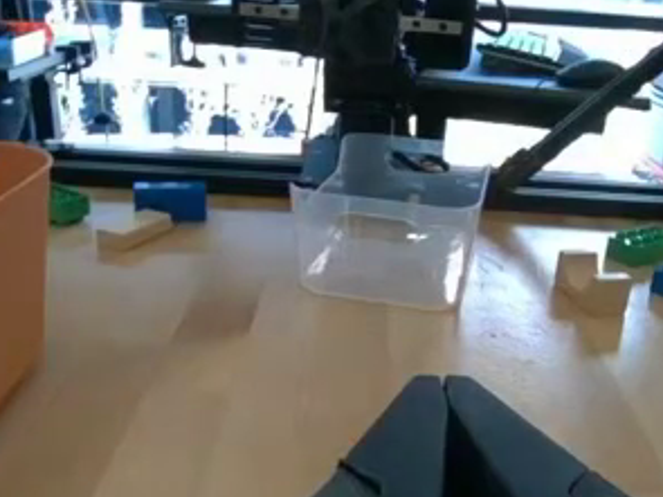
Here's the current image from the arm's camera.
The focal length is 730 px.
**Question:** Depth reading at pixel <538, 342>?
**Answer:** 51.9 centimetres

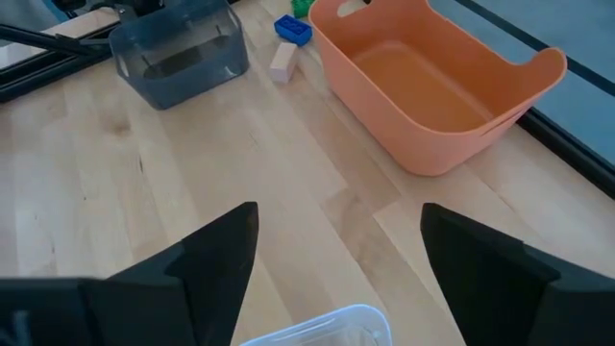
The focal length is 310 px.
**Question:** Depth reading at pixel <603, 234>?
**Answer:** 32.5 centimetres

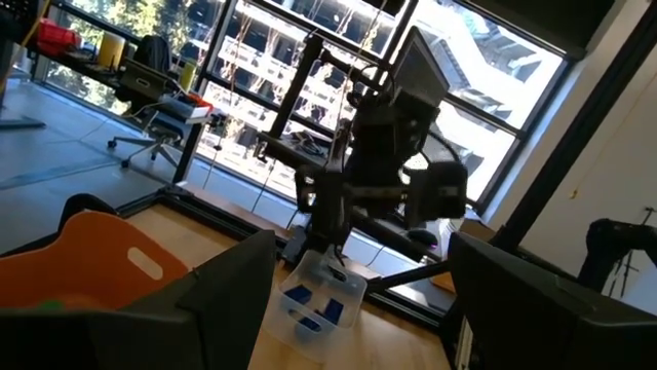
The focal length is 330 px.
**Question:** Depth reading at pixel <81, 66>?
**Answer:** 196.8 centimetres

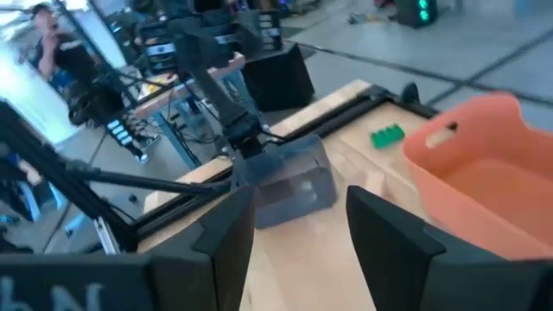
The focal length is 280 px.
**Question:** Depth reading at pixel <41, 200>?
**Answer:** 203.9 centimetres

